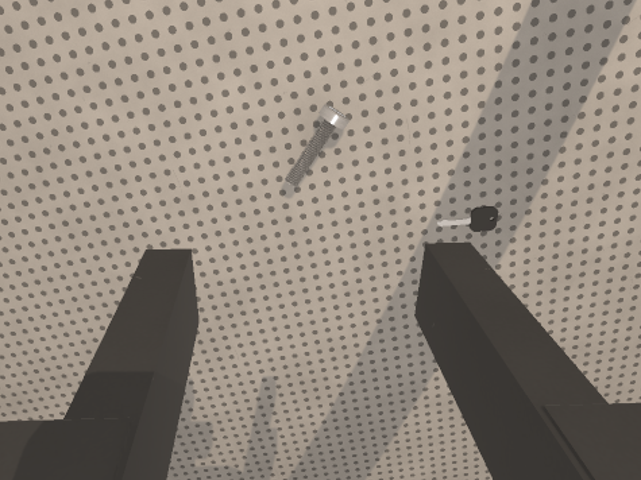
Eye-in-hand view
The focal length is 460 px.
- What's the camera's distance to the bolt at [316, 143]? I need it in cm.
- The camera is separated from the bolt at [316, 143] by 34.9 cm.
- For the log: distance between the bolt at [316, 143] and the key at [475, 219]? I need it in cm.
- Taking depth into account, the bolt at [316, 143] and the key at [475, 219] are 15.7 cm apart.
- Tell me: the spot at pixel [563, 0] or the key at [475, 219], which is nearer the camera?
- Of the spot at pixel [563, 0] and the key at [475, 219], nearest the camera position is the spot at pixel [563, 0].
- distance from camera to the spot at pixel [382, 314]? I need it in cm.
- The spot at pixel [382, 314] appears at a camera distance of 45.0 cm.
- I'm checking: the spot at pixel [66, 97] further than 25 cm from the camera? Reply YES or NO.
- YES
